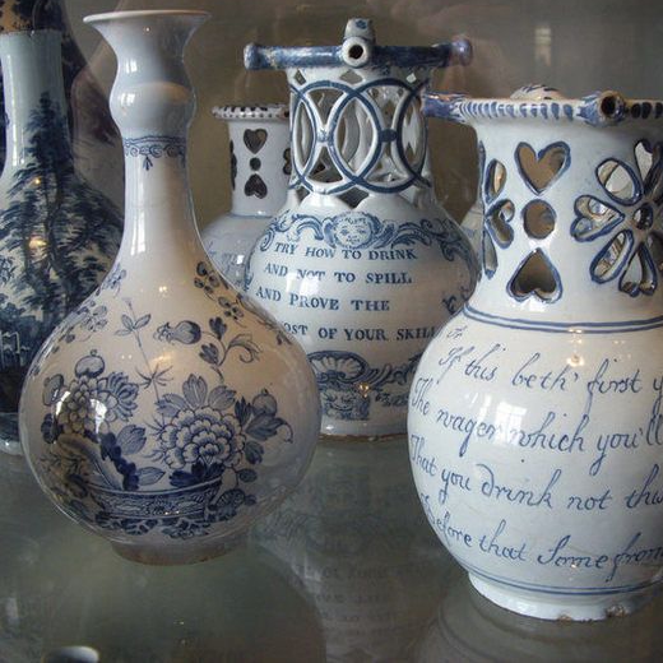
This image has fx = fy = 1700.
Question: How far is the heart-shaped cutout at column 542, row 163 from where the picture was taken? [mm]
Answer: 675mm.

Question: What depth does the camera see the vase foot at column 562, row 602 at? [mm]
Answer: 614mm.

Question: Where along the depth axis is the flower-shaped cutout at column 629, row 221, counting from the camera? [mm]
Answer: 602mm.

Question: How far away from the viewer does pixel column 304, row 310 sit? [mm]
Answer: 742mm.

